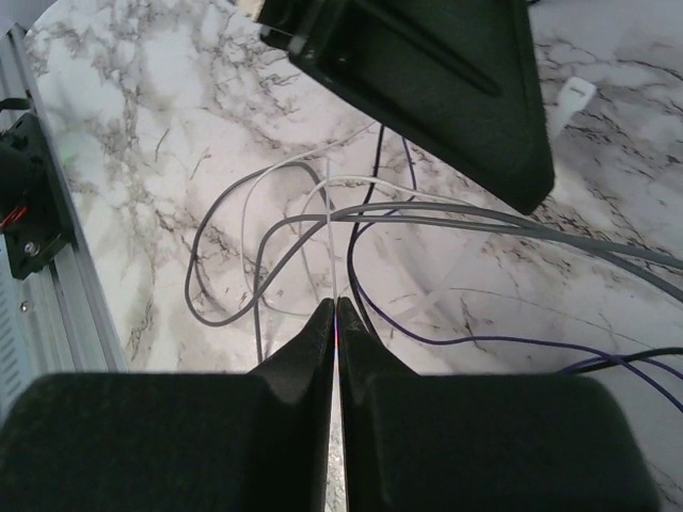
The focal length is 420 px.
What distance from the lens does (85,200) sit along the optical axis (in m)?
0.37

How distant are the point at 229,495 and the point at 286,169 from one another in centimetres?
26.7

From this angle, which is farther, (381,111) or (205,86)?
(205,86)

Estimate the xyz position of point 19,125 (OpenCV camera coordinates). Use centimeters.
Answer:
(-34.8, -14.3, 44.4)

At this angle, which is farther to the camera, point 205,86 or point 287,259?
point 205,86

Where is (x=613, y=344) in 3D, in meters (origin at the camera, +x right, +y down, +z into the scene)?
(0.116, 0.037, 0.178)

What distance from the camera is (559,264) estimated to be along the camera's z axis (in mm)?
196

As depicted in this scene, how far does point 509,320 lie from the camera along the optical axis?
0.649 ft

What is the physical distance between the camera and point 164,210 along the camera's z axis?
1.048 feet

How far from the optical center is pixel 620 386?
0.17 m

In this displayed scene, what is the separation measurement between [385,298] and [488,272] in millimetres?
54

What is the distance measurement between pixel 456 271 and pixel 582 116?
0.338ft

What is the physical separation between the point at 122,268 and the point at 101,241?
4.1 cm

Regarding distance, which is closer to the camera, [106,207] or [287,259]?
[287,259]

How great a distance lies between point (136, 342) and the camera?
290 mm

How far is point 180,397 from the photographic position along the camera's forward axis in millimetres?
32

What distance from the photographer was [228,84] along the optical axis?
1.099 ft
